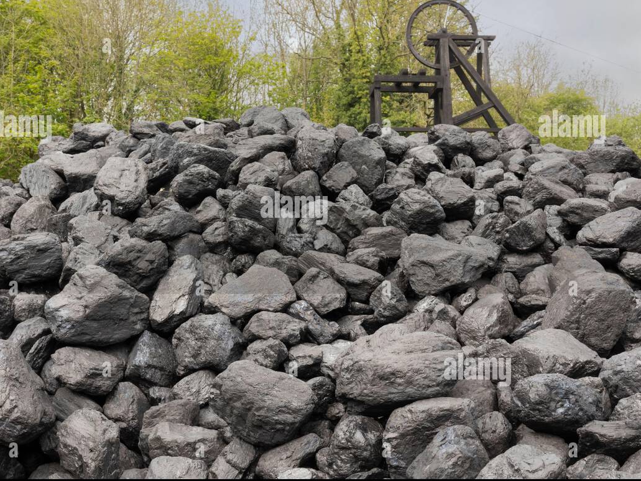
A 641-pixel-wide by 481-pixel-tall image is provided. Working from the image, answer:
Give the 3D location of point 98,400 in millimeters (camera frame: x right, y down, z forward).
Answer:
(-2078, 1496, 5408)

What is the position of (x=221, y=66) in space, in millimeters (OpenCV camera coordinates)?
(-3486, -6133, 20484)

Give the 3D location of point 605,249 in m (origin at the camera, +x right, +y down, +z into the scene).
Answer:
(3.07, 0.10, 6.46)

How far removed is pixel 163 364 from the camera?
5620mm

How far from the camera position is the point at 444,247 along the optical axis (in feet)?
20.3

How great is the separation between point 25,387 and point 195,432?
1.40 metres

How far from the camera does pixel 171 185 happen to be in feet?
24.8

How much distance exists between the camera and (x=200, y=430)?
4.84 meters

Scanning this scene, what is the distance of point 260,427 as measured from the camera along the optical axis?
14.9ft

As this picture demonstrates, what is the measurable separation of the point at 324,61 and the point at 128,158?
651 inches

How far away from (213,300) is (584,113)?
2981 centimetres

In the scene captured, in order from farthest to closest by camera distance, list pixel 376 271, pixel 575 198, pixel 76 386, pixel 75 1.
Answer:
pixel 75 1, pixel 575 198, pixel 376 271, pixel 76 386

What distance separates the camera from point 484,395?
15.5 feet

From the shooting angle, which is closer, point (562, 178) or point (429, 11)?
point (562, 178)

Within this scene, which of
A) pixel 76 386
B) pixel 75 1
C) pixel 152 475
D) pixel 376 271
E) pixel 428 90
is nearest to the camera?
pixel 152 475

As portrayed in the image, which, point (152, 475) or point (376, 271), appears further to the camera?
point (376, 271)

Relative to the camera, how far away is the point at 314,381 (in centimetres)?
502

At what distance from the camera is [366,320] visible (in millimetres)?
6032

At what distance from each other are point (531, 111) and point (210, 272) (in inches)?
1096

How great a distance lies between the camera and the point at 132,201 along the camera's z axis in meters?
7.35

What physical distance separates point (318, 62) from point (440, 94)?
12056 millimetres

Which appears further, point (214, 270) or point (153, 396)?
point (214, 270)

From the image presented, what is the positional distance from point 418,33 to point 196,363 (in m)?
19.1
